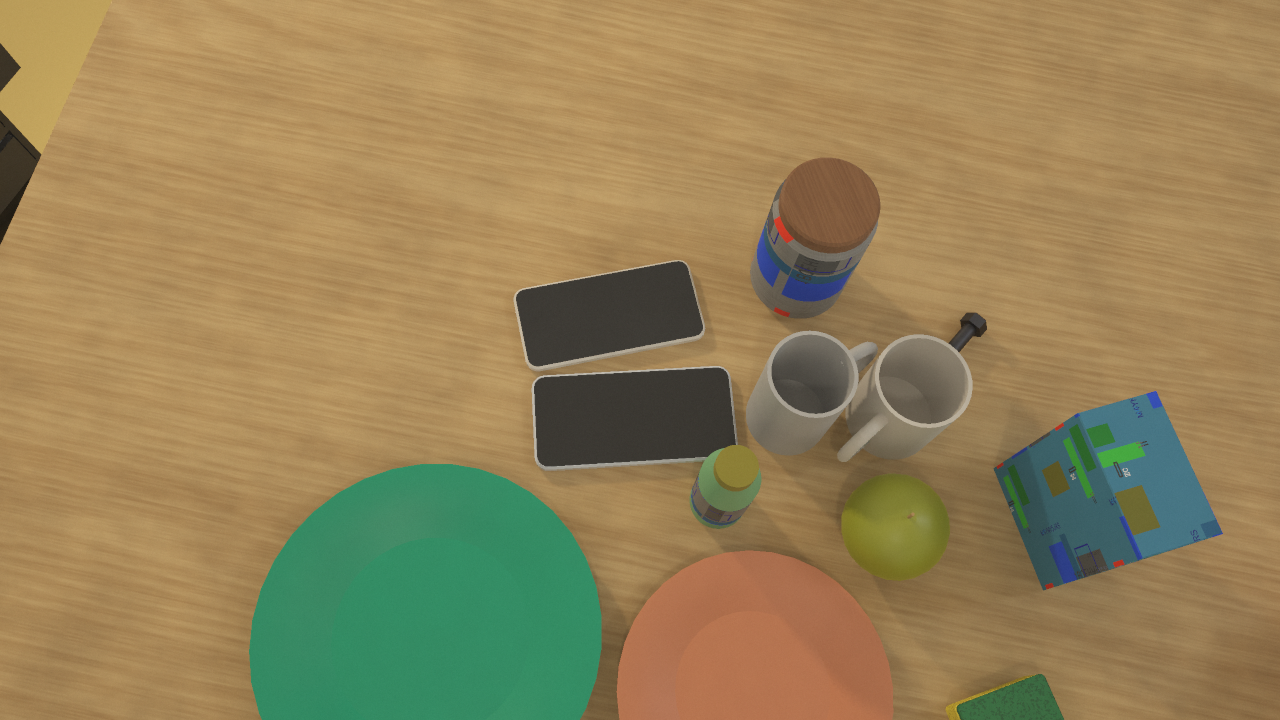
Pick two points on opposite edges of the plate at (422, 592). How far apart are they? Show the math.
Real size ≈ 24.5 cm
Edges: (260, 592), (596, 592)
Size in pixels = 596 − 260 = 336 px
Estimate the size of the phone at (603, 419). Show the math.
Real size ≈ 16.0 cm
Edges: (533, 424), (734, 412)
Size in pixels = √((734 − 533)² + (424 − 412)²) = 201 px
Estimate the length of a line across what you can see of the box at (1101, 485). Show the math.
Real size ≈ 10.1 cm
Edges: (1073, 416), (1133, 562)
Size in pixels = √((1133 − 1073)² + (562 − 416)²) = 158 px
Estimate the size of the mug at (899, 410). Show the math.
Real size ≈ 10.8 cm
Edges: (867, 451), (951, 346)
Size in pixels = √((951 − 867)² + (451 − 346)²) = 134 px
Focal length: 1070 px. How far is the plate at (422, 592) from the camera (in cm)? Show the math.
Depth = focal length × real size ÷ size in pixels = 1070 × 24.5 ÷ 336 = 78.0 cm
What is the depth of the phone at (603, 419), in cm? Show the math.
Depth = focal length × real size ÷ size in pixels = 1070 × 16.0 ÷ 201 = 85.2 cm
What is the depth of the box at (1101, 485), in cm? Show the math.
Depth = focal length × real size ÷ size in pixels = 1070 × 10.1 ÷ 158 = 68.4 cm
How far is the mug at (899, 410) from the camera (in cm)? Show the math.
Depth = focal length × real size ÷ size in pixels = 1070 × 10.8 ÷ 134 = 86.2 cm
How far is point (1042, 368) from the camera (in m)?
0.89
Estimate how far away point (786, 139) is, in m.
0.95
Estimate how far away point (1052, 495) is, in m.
0.77
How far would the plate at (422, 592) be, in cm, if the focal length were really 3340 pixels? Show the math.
Depth = focal length × real size ÷ size in pixels = 3340 × 24.5 ÷ 336 = 243.5 cm
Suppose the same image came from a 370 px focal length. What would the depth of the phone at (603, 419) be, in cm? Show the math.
Depth = focal length × real size ÷ size in pixels = 370 × 16.0 ÷ 201 = 29.5 cm
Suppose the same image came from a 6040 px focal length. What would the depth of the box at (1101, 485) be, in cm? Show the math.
Depth = focal length × real size ÷ size in pixels = 6040 × 10.1 ÷ 158 = 386.1 cm
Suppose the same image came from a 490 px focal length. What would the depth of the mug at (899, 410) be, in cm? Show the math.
Depth = focal length × real size ÷ size in pixels = 490 × 10.8 ÷ 134 = 39.5 cm
